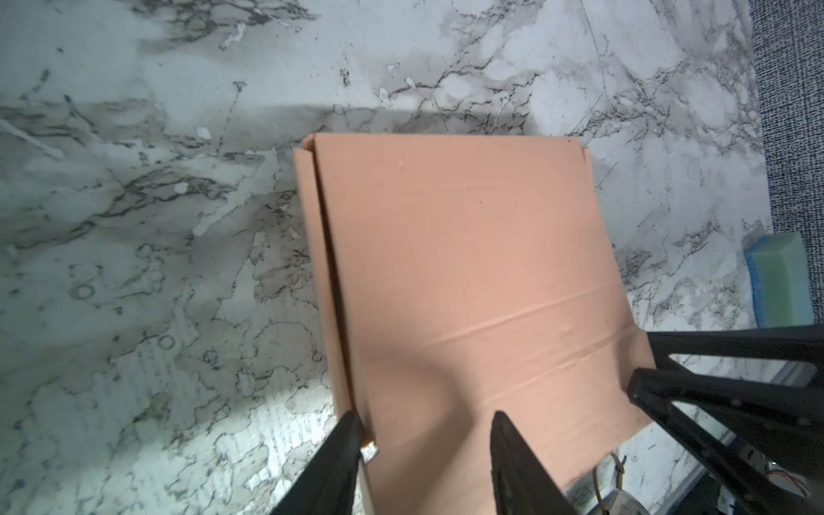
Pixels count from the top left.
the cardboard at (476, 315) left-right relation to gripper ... right
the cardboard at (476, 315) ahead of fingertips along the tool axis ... 2.7 centimetres
